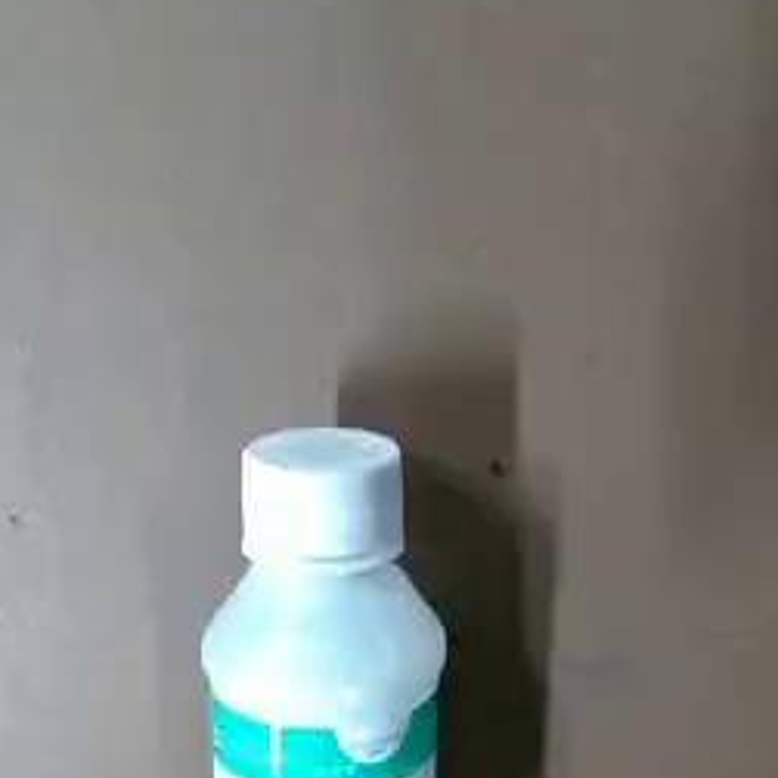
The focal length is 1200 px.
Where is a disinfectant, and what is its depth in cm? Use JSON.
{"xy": [320, 720], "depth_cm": 21.6}
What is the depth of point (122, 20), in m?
0.217
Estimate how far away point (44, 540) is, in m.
0.257
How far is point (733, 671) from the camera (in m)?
0.249
